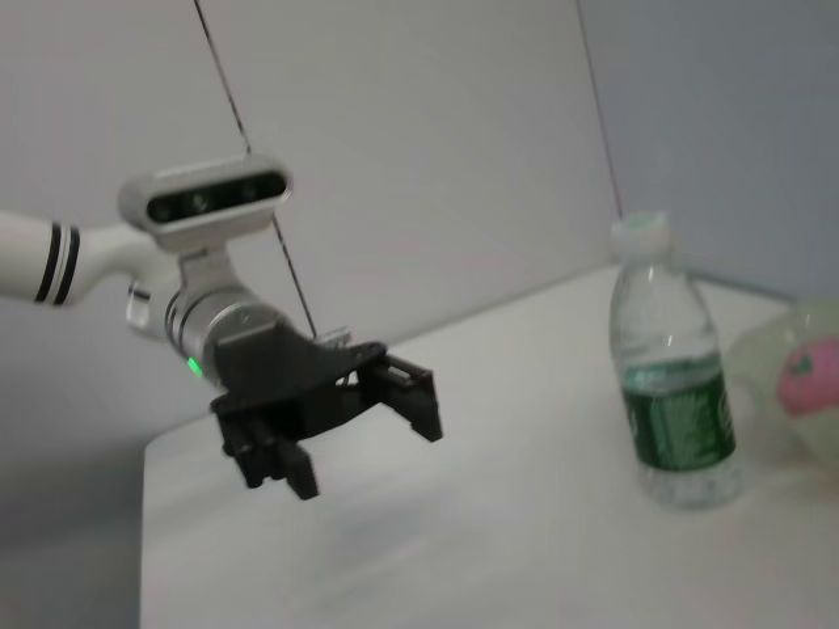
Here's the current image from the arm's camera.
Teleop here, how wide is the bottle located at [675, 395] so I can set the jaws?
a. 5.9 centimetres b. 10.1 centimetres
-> a. 5.9 centimetres
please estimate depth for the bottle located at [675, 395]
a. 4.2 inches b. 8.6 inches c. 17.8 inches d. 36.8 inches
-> c. 17.8 inches
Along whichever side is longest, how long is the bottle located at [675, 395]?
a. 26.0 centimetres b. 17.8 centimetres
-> b. 17.8 centimetres
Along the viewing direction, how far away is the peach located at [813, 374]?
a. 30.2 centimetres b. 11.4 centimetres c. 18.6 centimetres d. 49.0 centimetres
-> d. 49.0 centimetres
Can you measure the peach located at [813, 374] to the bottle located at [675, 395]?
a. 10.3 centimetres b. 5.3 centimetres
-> a. 10.3 centimetres
